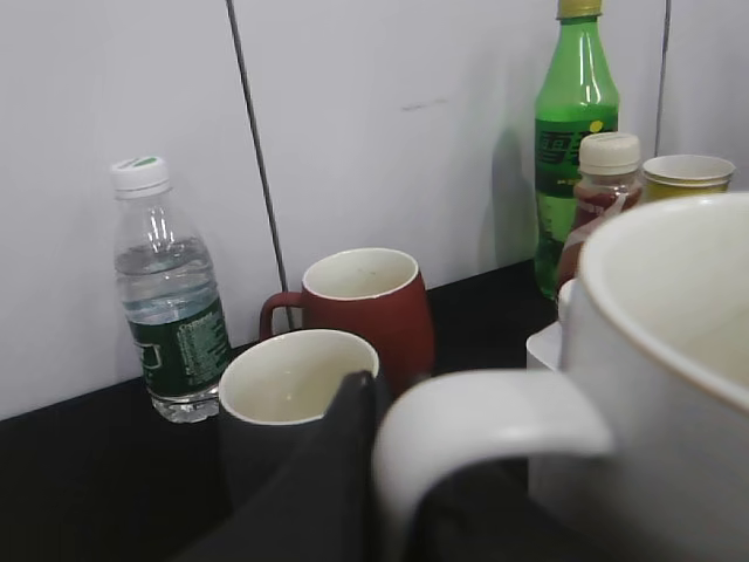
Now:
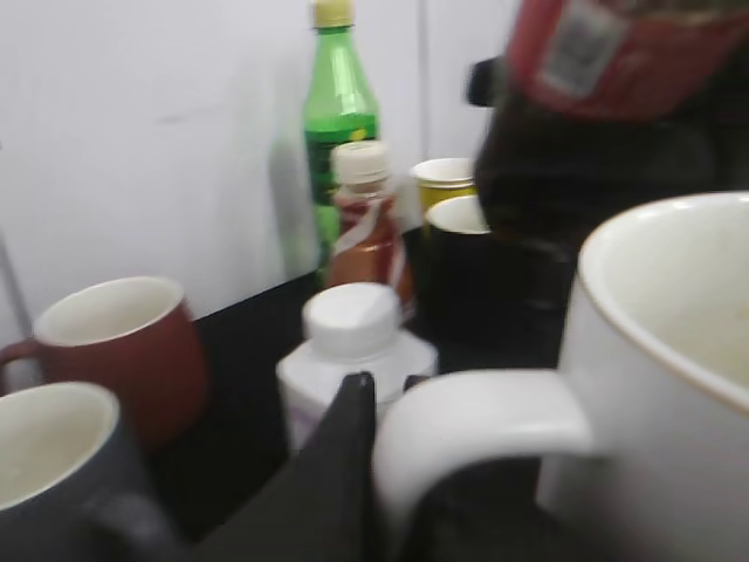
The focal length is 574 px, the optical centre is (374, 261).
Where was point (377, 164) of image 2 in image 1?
[628, 156]
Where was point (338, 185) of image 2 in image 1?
[578, 176]
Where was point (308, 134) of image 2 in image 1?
[539, 124]
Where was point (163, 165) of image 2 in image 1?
[403, 150]
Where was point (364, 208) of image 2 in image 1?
[609, 201]
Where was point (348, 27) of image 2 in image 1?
[597, 16]
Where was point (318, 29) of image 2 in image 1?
[562, 20]
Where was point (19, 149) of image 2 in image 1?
[295, 131]
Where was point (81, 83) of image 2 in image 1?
[347, 75]
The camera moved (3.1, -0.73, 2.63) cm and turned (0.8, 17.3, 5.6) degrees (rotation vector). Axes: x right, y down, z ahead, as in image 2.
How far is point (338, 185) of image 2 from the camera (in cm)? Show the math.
In image 1: (578, 176)
Lens distortion: small
With the camera's turn undone = (578, 176) rotated by (-0.8, -17.3, -5.6) degrees = (389, 178)
Disparity in x = 389 - 338 = 51 px
Pixels from centre = 389 - 374 = 15 px
Depth = (focal length * move right - pixels from centre * move ahead) / disparity = (574 * 3.1 - 15 * 2.63) / 51 = (1779.4 - 39.45) / 51 = 1739.95 / 51 = 34.1 cm
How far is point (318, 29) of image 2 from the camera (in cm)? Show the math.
In image 1: (562, 20)
Lens distortion: small
With the camera's turn undone = (562, 20) rotated by (-0.8, -17.3, -5.6) degrees = (360, 32)
Disparity in x = 360 - 318 = 42 px
Pixels from centre = 360 - 374 = -14 px
Depth = (focal length * move right - pixels from centre * move ahead) / disparity = (574 * 3.1 - (-14) * 2.63) / 42 = (1779.4 - (-36.82)) / 42 = 1816.22 / 42 = 43.2 cm
